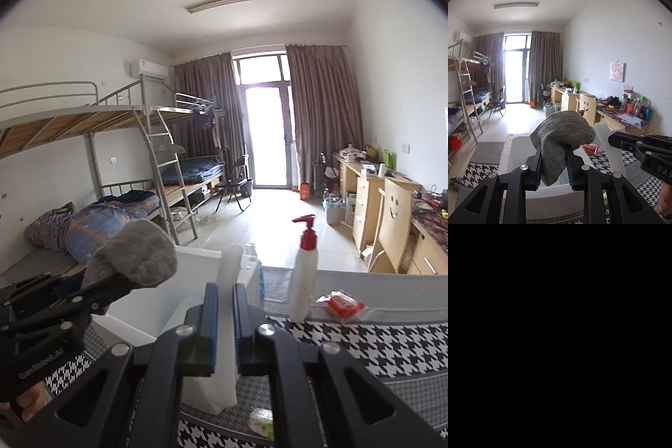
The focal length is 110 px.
Q1. Estimate depth: pixel (502, 61). Give it in centimetres.
A1. It's about 291 centimetres away.

Q2. Say the depth of the grey knitted cloth @ (562, 136). Give it in centimetres.
A2. About 10 centimetres from the camera.

Q3. Quick one: depth of the open white foam box @ (512, 151)? Give it in centimetres.
A3. Its depth is about 20 centimetres.

Q4. Which is nearer in depth, pixel (525, 111) or pixel (554, 66)?
A4. The closer one is pixel (525, 111).

Q5. Would pixel (587, 77) be farther from the viewpoint than pixel (540, 38)? True or false?
A5. False.

Q6. Pixel (529, 106) is less than 500 centimetres from camera, true? True or false?
A6. True.

Q7. Are the camera and pixel (544, 89) separated by more than 600 centimetres? True or false?
A7. False.

